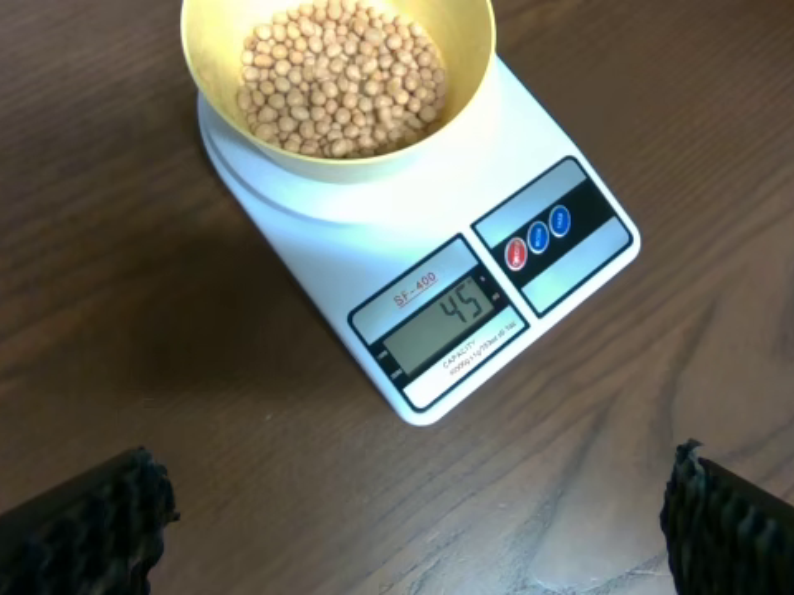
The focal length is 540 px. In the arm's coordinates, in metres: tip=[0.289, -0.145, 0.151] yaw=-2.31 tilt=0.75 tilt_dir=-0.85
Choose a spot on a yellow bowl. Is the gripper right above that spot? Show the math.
Yellow bowl: pixel (454, 25)
Spot straight below the gripper: (386, 468)
Gap right in the image ≈ 0.021 m
Gap up in the image ≈ 0.182 m
Image right, in the arm's axes = (cos(yaw), sin(yaw)) = (cos(-2.31), sin(-2.31)) = (-0.674, -0.739)
Image up, in the arm's axes = (-sin(yaw), cos(yaw)) = (0.739, -0.674)
Move = gap right × image right + gap up × image up = 0.021 × (-0.674, -0.739) + 0.182 × (0.739, -0.674) = (0.120, -0.138) m
Goal = tip + move = (0.289, -0.145) + (0.120, -0.138) = (0.409, -0.283) m
Length of the move = √(0.120² + (-0.138)²) = 0.183 m
Lined up (within 0.02 m)? 0.183 ≥ 0.02, so no
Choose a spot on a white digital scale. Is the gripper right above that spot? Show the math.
White digital scale: pixel (449, 255)
Spot straight below the gripper: (386, 468)
Gap right in the image ≈ 0.025 m
Gap up in the image ≈ 0.094 m
Image right, in the arm's axes = (cos(yaw), sin(yaw)) = (cos(-2.31), sin(-2.31)) = (-0.674, -0.739)
Image up, in the arm's axes = (-sin(yaw), cos(yaw)) = (0.739, -0.674)
Move = gap right × image right + gap up × image up = 0.025 × (-0.674, -0.739) + 0.094 × (0.739, -0.674) = (0.053, -0.082) m
Goal = tip + move = (0.289, -0.145) + (0.053, -0.082) = (0.342, -0.227) m
Length of the move = √(0.053² + (-0.082)²) = 0.098 m
Lined up (within 0.02 m)? 0.098 ≥ 0.02, so no
